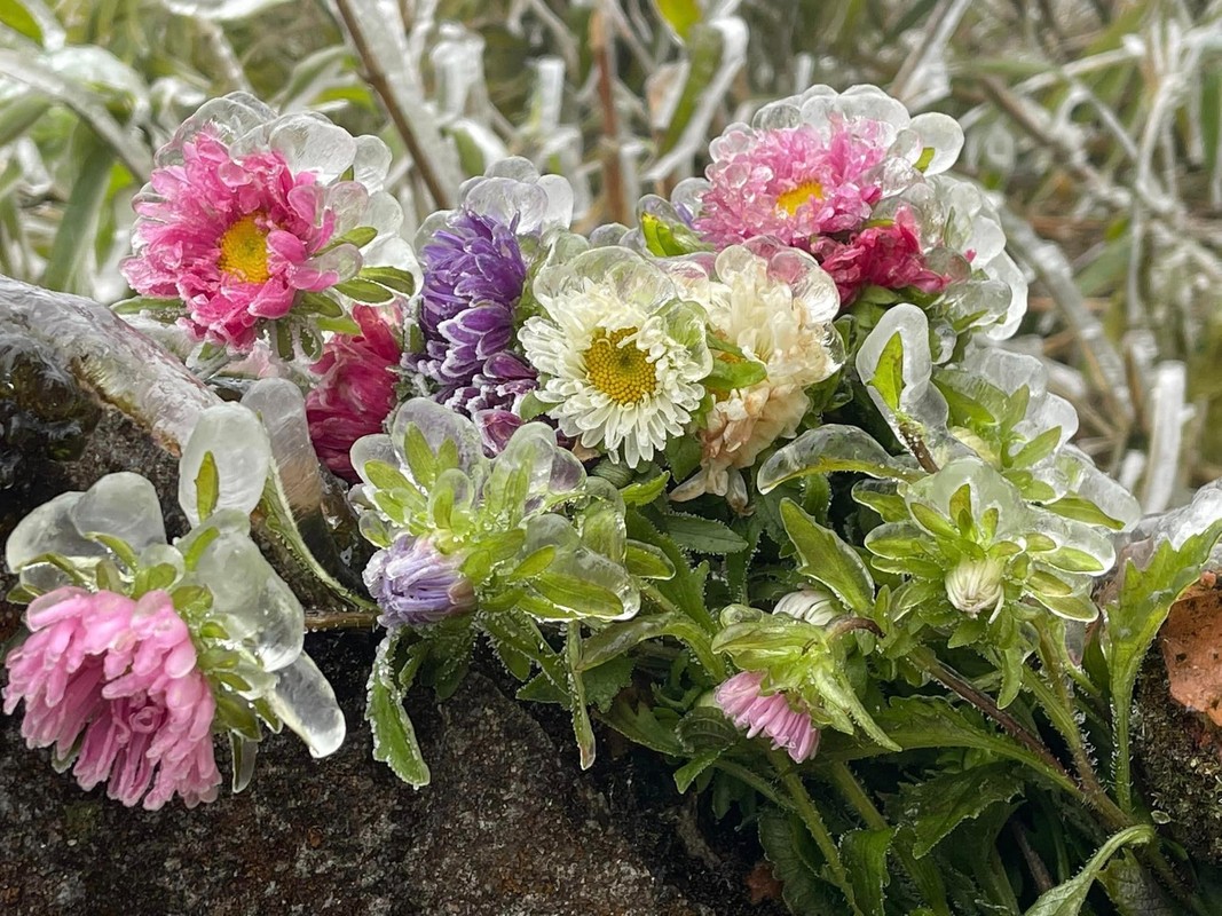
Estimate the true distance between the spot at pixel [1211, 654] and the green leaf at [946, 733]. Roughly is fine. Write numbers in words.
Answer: two inches
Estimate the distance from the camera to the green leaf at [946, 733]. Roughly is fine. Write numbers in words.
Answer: thirteen inches
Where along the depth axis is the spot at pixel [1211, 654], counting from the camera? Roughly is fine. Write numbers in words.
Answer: thirteen inches
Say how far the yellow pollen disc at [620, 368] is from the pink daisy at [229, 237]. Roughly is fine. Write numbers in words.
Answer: three inches
